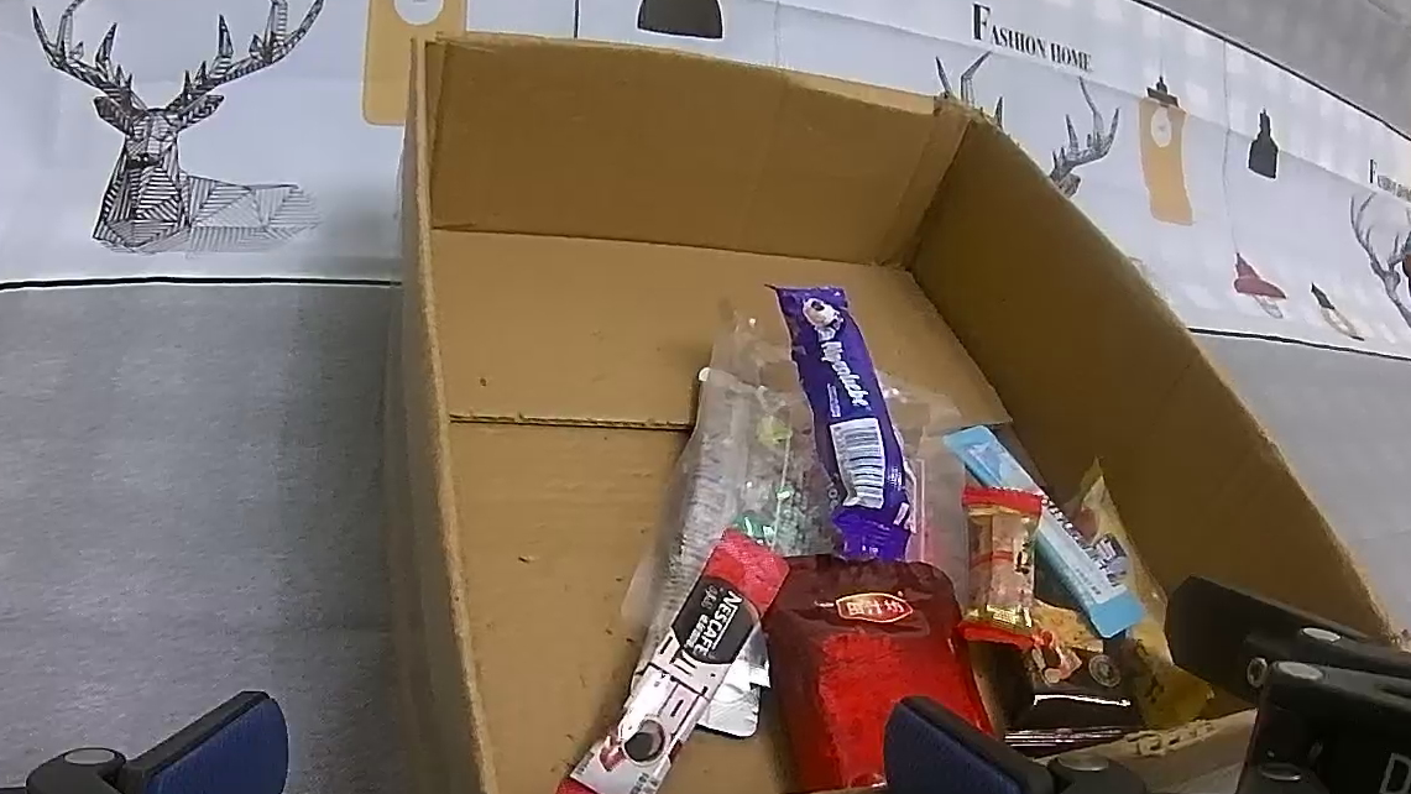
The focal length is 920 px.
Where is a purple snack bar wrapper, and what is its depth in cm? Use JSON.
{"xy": [861, 450], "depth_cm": 30.0}
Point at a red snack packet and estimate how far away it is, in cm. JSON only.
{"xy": [861, 635], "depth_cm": 27.9}
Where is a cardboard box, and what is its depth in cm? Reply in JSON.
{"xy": [592, 199], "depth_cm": 42.9}
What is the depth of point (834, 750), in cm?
25.3
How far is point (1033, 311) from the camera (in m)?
0.39
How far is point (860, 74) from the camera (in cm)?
58.0
